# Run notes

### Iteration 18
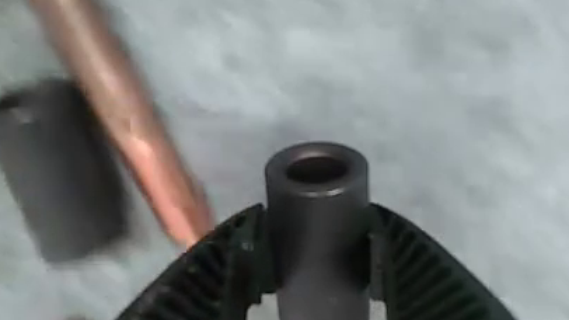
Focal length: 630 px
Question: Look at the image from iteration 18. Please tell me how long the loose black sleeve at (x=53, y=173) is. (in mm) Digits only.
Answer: 37


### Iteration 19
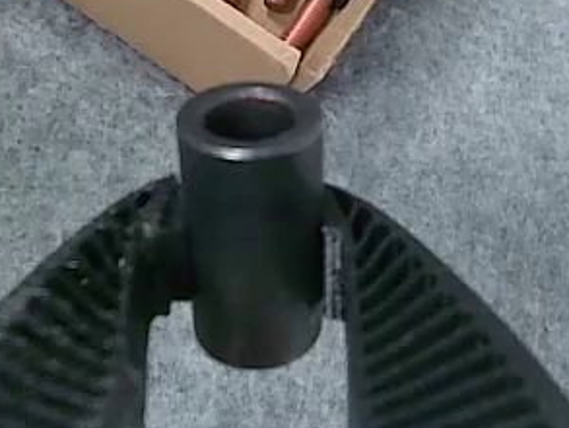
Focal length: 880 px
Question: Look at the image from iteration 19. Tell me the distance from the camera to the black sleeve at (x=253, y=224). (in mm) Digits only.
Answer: 120

